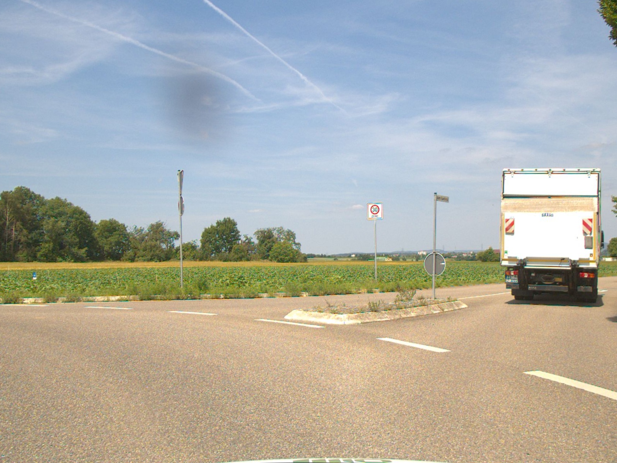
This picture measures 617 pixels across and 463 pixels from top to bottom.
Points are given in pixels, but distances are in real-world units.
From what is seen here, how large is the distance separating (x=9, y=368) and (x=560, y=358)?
6917 mm

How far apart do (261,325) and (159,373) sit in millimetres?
4872

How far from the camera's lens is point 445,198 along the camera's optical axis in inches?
668

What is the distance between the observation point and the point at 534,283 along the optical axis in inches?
689

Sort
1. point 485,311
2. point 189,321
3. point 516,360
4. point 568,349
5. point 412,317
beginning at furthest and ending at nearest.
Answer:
1. point 485,311
2. point 412,317
3. point 189,321
4. point 568,349
5. point 516,360

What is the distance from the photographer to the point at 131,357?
817 cm

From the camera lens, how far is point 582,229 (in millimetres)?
16568

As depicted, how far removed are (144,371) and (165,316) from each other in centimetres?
654

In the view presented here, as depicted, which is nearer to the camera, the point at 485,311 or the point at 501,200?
the point at 485,311

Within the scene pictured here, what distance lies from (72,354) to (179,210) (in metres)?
12.0

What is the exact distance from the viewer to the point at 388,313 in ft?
43.7

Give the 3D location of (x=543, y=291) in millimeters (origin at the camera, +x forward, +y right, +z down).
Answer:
(19842, 7488, 1811)

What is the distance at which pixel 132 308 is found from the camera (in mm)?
15965

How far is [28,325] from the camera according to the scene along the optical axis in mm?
11587

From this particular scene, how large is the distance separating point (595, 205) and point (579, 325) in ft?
25.0

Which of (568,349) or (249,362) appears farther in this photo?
(568,349)

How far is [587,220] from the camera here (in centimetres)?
1648

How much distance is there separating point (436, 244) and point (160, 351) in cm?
976

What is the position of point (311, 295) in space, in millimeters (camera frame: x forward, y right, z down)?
(21028, 89, 2069)

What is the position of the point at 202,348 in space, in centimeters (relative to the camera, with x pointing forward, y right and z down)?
(901, -153, 161)

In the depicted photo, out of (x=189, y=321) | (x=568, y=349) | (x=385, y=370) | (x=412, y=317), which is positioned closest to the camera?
(x=385, y=370)

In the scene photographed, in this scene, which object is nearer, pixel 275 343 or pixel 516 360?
pixel 516 360

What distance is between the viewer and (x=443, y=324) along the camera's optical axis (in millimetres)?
12214
